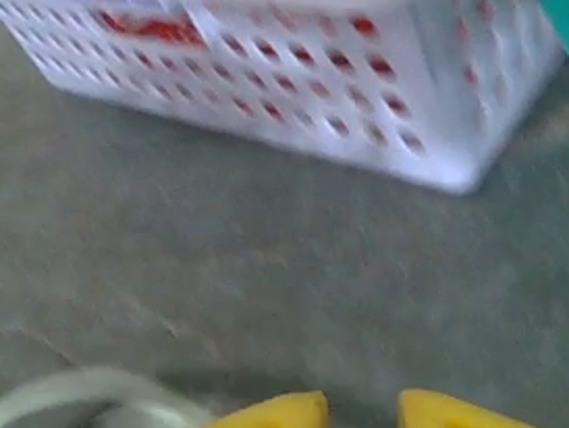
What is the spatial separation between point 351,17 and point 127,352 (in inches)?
4.98

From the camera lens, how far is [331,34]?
0.219m

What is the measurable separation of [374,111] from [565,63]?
86mm

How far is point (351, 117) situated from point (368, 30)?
0.043 metres

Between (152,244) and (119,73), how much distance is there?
0.079m

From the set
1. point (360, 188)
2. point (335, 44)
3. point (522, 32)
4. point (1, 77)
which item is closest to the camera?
point (335, 44)

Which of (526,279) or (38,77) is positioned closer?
(526,279)

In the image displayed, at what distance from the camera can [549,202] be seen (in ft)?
0.783

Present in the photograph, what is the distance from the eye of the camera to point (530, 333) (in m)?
0.212

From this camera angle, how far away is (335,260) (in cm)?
25.6

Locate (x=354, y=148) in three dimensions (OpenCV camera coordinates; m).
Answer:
(0.023, -0.022, 0.266)

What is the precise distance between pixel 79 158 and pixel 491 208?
0.604 feet

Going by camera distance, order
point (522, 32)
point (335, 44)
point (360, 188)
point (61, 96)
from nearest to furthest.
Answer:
point (335, 44), point (522, 32), point (360, 188), point (61, 96)

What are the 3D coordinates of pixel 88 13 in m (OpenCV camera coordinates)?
(-0.072, -0.074, 0.302)

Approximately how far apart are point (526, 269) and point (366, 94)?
0.067 metres

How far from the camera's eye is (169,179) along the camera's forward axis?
317 mm

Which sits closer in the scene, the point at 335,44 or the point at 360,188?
the point at 335,44

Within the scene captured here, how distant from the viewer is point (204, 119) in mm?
321

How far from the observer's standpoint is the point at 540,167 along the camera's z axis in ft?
0.819

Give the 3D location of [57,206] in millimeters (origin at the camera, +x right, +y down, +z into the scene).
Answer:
(-89, -4, 332)

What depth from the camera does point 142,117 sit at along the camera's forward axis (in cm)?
35.6

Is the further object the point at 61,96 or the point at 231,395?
the point at 61,96

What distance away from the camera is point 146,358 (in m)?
0.258
